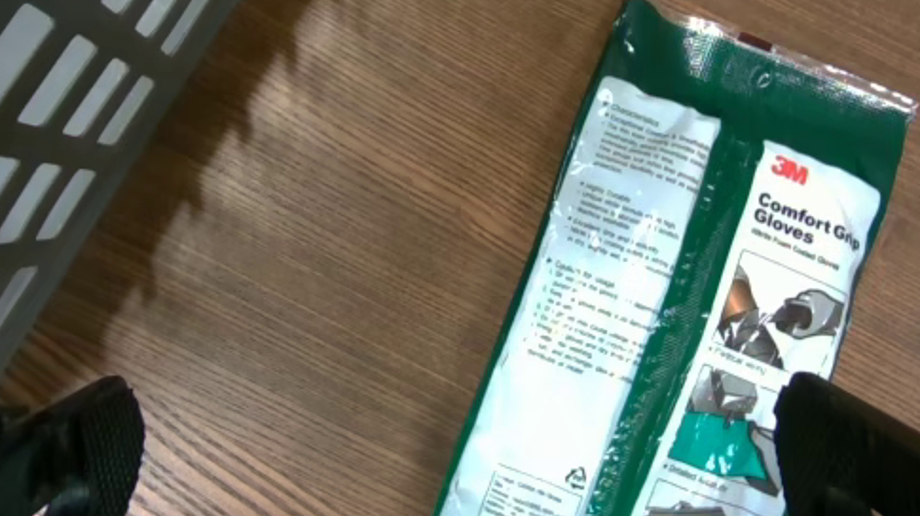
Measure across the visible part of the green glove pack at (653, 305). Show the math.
True span ≈ 12.9 cm
Opposite edges: (528, 260), (831, 370)
Apparent span = sqrt((831 - 528)^2 + (370 - 260)^2) = 322 px
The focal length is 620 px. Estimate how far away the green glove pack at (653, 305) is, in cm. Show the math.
Depth = focal length * true span / apparent span = 620 * 12.9 / 322 = 24.8 cm
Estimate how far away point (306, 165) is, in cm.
25.7
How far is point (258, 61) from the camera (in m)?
0.260
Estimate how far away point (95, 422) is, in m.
0.082
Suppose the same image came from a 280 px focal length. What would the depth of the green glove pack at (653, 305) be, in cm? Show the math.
Depth = focal length * true span / apparent span = 280 * 12.9 / 322 = 11.2 cm
